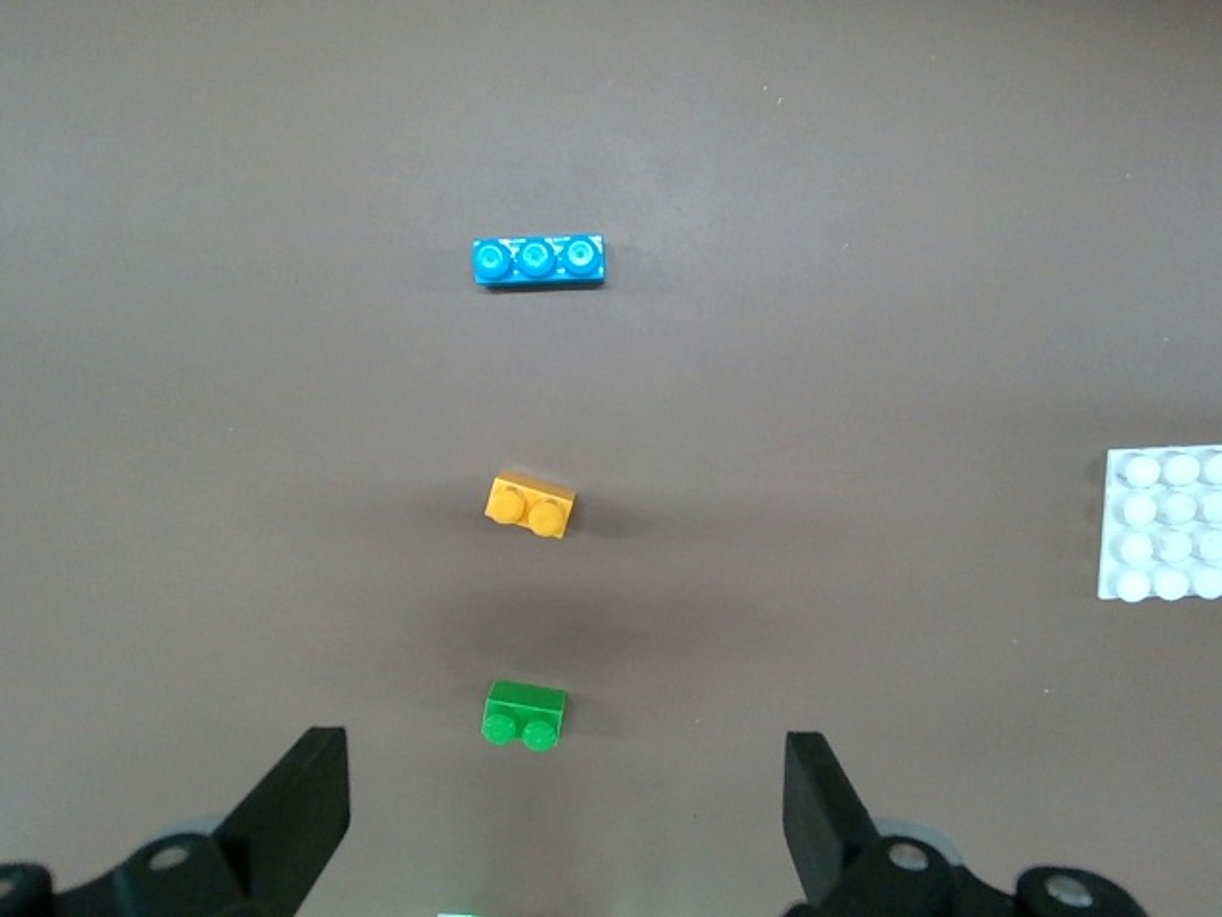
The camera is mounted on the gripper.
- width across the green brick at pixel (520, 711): 6.0 cm
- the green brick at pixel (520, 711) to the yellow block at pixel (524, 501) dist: 17.4 cm
